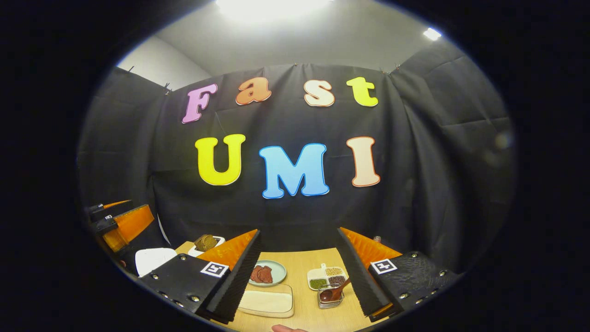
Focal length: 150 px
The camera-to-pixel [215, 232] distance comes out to 72 centimetres.
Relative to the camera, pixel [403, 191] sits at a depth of 71 centimetres.
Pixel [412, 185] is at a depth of 69 centimetres.
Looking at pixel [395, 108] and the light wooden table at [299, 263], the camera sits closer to the light wooden table at [299, 263].
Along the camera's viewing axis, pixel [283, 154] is 78 centimetres out.
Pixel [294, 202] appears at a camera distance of 76 centimetres.
